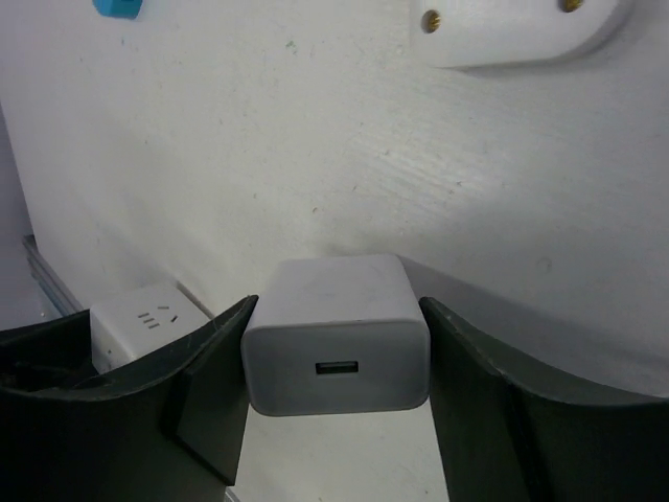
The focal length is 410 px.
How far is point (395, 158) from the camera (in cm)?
15.4
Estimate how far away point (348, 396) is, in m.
0.12
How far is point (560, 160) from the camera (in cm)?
11.8
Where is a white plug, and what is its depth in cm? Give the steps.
Location: (456, 33)
Endpoints: (411, 33), (610, 33)
Apparent span = 610 − 411 = 199 px
Actual span ≈ 5.1 cm
Distance from the camera = focal length × actual span / apparent span = 410 × 5.1 / 199 = 10.5 cm
